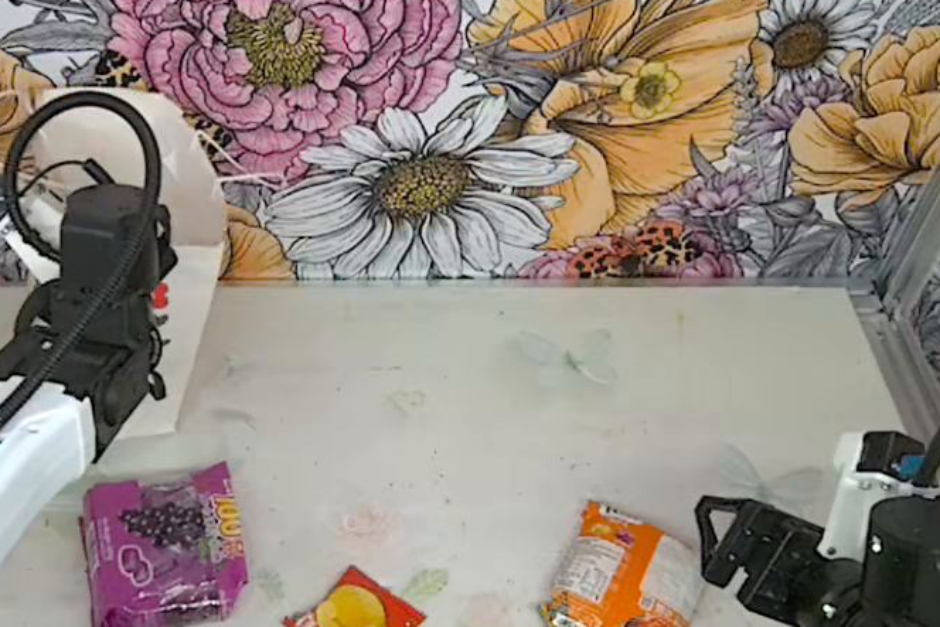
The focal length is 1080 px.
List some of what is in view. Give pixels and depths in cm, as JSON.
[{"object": "purple snack packet", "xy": [170, 558], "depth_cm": 94.1}, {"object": "small red snack packet", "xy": [357, 624], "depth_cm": 94.4}, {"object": "orange mango snack packet", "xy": [619, 571], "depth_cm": 96.1}]
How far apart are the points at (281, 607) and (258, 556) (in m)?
0.057
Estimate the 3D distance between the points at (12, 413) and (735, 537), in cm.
47.4
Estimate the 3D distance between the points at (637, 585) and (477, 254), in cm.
46.0
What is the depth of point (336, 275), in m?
1.265
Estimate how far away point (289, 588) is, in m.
0.985
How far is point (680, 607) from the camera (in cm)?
94.6
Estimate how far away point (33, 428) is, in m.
0.594
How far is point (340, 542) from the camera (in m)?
1.022
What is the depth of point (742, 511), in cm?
72.9
